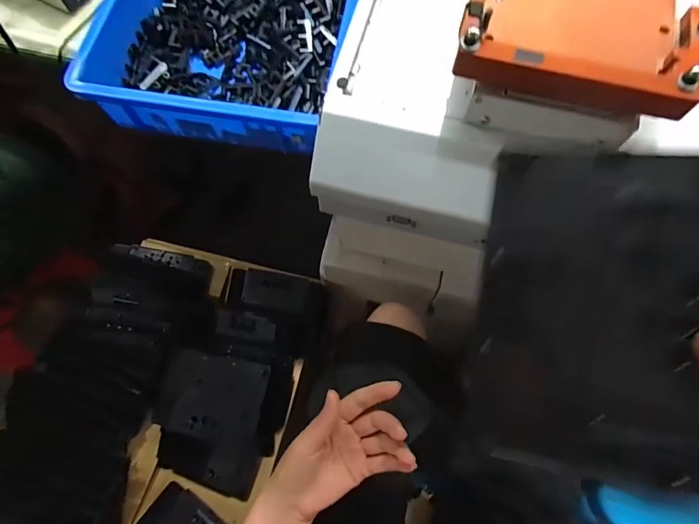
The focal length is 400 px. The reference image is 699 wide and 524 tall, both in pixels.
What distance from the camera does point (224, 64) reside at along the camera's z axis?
1.774 ft

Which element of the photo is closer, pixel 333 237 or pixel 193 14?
pixel 193 14

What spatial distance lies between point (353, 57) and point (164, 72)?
28.0 cm

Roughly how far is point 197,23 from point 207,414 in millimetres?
572

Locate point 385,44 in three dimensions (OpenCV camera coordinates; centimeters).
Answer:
(3.3, -19.2, 37.0)

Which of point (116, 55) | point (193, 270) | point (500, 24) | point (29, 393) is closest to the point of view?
point (500, 24)

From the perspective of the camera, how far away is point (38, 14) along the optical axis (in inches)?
25.19

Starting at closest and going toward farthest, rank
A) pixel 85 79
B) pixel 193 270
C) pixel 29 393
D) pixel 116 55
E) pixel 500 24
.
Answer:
pixel 500 24, pixel 85 79, pixel 116 55, pixel 29 393, pixel 193 270

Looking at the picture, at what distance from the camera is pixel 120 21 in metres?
0.499

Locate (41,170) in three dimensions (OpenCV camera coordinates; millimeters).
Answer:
(-622, -183, 835)

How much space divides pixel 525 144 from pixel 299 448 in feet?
1.071

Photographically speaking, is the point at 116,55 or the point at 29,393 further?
the point at 29,393

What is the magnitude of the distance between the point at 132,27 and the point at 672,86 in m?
0.565

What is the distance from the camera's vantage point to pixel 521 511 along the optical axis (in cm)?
45.0

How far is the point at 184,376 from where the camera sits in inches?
26.95

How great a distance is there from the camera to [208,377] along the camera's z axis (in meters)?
0.677

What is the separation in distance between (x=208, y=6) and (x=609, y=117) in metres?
0.498

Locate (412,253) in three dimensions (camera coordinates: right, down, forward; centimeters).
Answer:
(10.2, -1.1, 65.5)

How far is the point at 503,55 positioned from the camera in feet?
0.903

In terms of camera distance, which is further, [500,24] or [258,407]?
[258,407]

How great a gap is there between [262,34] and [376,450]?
0.518 metres

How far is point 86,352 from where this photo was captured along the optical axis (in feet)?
2.154

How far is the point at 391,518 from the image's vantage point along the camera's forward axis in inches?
19.24
